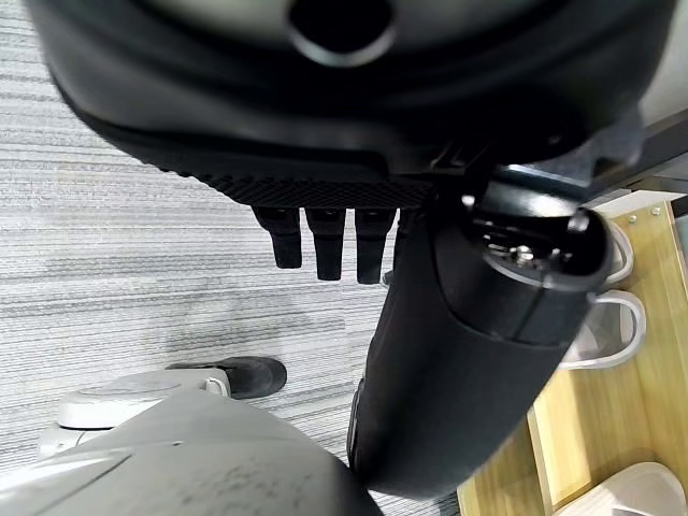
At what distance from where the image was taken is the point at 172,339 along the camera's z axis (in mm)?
488

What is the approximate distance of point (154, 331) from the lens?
482mm

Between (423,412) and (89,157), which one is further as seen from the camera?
(89,157)

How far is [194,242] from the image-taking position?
51.3cm

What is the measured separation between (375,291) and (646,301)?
41.0 centimetres

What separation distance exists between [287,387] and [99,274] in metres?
0.324

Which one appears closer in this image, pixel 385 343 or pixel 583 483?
pixel 385 343

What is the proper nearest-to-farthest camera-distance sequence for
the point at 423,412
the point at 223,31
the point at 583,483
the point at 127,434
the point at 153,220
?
the point at 223,31, the point at 423,412, the point at 127,434, the point at 583,483, the point at 153,220

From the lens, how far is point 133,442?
11.0cm

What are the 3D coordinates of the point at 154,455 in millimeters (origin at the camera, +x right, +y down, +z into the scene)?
(-60, 53, 94)

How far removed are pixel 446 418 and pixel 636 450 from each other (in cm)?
55.9

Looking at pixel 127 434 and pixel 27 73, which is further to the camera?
pixel 27 73

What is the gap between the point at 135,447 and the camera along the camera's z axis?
0.105 meters

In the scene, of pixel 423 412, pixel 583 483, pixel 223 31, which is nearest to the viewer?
pixel 223 31

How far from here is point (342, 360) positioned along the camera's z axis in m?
0.580

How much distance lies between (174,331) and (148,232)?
0.155 meters

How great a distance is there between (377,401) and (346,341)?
51.8cm

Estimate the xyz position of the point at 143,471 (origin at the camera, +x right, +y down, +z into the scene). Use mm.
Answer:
(-56, 51, 83)

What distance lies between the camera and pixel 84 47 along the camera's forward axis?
1.59 inches

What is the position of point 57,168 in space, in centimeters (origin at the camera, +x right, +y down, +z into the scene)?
(-43.4, -14.6, 46.1)

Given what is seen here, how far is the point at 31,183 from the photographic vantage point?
17.65 inches

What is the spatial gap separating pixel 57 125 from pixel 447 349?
0.651 meters

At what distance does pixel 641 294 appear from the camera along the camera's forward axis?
18.44 inches
